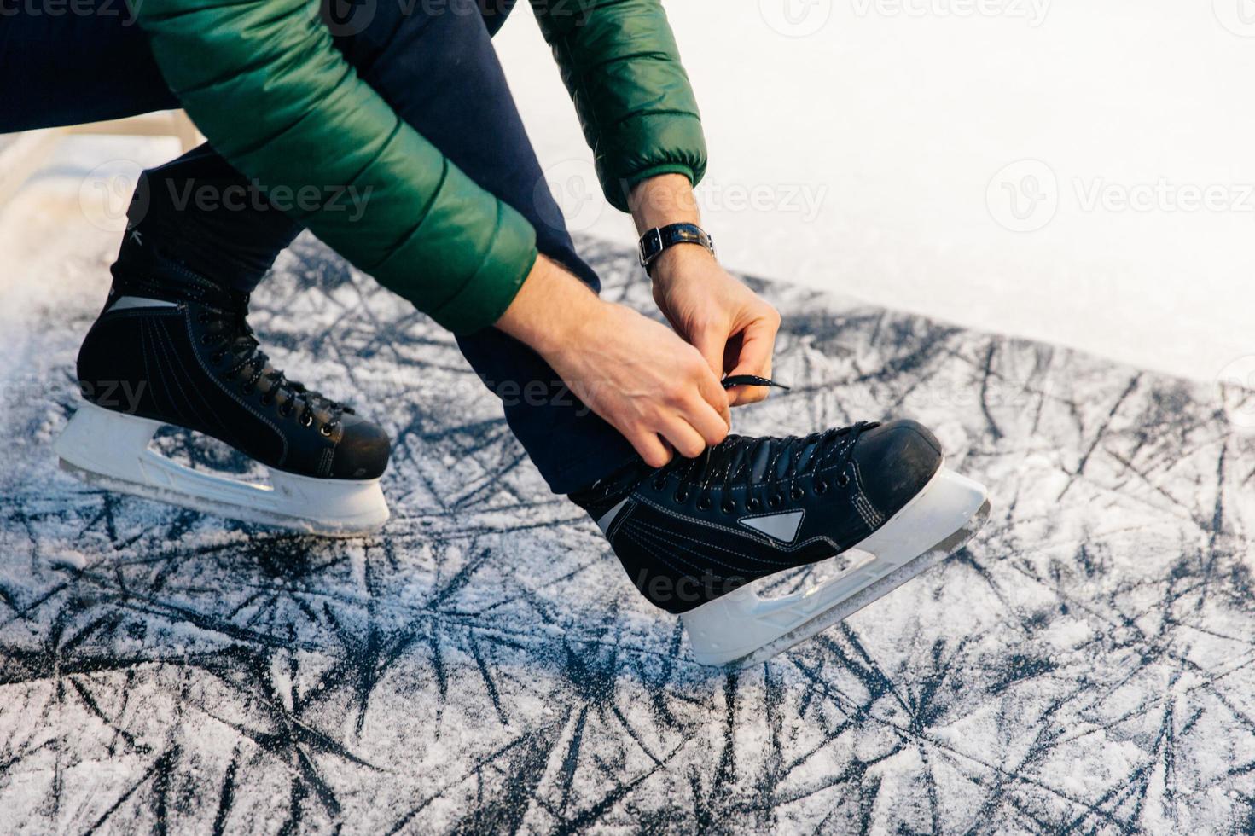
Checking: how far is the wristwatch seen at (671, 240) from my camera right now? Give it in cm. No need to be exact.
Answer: 119cm
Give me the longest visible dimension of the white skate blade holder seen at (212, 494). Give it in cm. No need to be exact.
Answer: 30cm
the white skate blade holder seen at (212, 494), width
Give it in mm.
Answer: 34mm
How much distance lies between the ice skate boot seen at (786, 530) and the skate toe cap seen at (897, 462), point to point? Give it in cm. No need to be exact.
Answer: 10cm
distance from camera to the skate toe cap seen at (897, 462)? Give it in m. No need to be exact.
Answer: 1.13m
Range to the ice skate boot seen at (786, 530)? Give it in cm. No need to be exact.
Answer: 114cm
